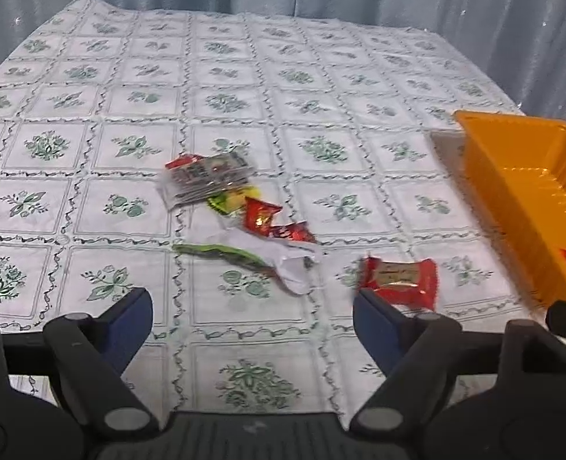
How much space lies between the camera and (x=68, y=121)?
0.436m

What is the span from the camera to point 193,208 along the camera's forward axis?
381 mm

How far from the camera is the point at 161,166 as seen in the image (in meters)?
0.413

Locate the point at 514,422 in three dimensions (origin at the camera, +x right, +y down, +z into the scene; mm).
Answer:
(37, 32, 58)

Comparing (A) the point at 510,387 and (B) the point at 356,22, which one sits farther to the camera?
(B) the point at 356,22

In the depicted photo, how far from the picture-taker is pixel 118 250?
33.4 cm

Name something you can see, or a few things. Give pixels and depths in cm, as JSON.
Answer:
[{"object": "red square packet", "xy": [397, 279], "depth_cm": 32.0}, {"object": "orange tray", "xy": [519, 166], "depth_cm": 50.5}]

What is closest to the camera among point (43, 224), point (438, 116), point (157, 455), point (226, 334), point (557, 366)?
point (157, 455)

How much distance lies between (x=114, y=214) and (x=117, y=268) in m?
0.062

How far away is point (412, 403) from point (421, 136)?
19.50 inches

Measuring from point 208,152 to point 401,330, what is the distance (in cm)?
36.5

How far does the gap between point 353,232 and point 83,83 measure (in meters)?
0.387

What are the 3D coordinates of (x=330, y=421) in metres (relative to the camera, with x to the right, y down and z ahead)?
(0.008, 0.030, 0.064)

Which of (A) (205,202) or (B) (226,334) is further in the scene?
(A) (205,202)

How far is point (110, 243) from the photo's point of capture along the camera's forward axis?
13.29 inches

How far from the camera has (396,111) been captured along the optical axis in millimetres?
552

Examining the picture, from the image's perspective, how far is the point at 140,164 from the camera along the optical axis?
41.2 cm

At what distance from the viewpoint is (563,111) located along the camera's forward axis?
3.842 ft
